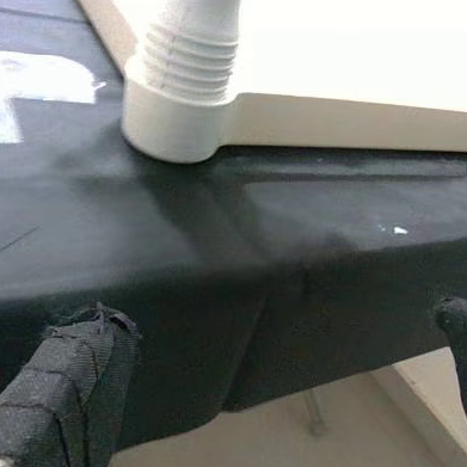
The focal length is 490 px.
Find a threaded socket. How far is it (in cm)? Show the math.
Position in the image: (183, 83)
Edges: (124, 73), (230, 79)
Span in the image = √((230 − 124)² + (79 − 73)²) = 106 px
True span ≈ 5.1 cm
Depth = focal length × true span ÷ span in the image = 490 × 5.1 ÷ 106 = 23.6 cm
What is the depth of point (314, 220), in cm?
24.0
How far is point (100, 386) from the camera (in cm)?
7.9
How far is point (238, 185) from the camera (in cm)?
23.9
